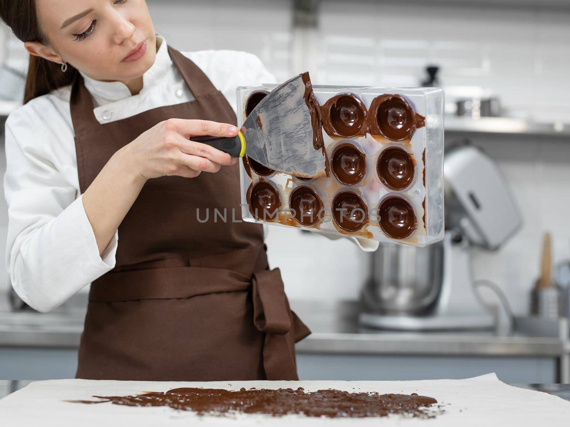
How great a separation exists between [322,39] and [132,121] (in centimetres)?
137

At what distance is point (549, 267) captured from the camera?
2117 mm

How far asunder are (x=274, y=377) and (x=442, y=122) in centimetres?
51

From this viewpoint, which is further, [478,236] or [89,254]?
[478,236]

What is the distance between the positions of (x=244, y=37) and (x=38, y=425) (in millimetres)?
1801

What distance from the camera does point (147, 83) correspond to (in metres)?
1.04

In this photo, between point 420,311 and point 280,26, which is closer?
point 420,311

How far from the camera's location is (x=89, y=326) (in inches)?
40.2

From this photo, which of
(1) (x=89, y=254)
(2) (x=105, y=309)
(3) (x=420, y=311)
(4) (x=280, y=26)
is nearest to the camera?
(1) (x=89, y=254)

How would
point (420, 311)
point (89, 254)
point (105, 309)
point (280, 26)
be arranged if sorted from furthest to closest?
point (280, 26) > point (420, 311) > point (105, 309) > point (89, 254)

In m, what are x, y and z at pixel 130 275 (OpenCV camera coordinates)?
(-0.27, 0.11, 0.99)

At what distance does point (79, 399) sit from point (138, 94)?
539mm

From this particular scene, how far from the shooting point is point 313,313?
213 cm

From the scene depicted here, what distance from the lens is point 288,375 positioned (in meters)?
1.00

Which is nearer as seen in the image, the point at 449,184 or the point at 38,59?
the point at 38,59

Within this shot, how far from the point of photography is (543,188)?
226cm

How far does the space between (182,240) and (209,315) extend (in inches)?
5.5

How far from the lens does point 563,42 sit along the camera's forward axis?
229cm

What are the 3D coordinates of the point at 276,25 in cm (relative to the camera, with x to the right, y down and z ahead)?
(-3, -73, 222)

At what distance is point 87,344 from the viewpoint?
1.01 m

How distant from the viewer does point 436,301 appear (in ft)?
6.21

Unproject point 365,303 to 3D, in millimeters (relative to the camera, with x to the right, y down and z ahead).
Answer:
(289, 324, 2042)

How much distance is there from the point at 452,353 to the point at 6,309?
153 cm
